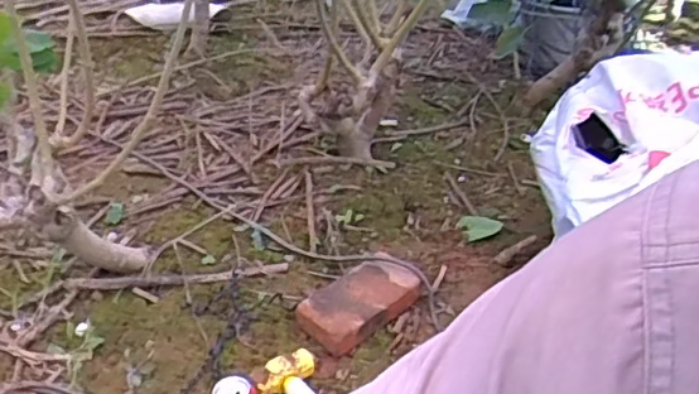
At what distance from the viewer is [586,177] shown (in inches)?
45.90

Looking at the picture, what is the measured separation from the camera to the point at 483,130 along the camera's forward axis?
2.219 m

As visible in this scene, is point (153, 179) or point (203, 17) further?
point (203, 17)

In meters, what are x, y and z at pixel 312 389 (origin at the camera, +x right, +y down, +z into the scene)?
(-0.062, 0.323, 1.209)

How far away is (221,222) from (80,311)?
39.9 cm

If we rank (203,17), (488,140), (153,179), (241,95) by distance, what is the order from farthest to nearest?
(203,17)
(241,95)
(488,140)
(153,179)

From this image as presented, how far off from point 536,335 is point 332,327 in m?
1.060

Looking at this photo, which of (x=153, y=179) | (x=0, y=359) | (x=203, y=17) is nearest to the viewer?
(x=0, y=359)

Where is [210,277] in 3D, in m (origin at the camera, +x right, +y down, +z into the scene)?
(-0.277, 0.159, 1.432)

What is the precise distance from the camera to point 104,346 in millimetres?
1222

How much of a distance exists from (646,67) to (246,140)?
1067 millimetres

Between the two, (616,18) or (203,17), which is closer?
(616,18)

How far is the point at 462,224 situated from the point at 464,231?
34 mm

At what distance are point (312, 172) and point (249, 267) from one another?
46.8 centimetres

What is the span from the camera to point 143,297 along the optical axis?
136.3cm

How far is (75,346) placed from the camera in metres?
1.216

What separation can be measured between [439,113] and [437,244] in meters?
0.842

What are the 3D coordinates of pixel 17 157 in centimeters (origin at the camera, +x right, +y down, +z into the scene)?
(-59.0, -7.1, 127.8)

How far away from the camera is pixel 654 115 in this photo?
1313 millimetres

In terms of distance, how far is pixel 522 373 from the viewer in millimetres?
246

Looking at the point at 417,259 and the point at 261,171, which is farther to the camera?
the point at 261,171

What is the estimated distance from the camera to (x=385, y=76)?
1.818 m

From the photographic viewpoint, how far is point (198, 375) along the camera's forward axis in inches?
47.27
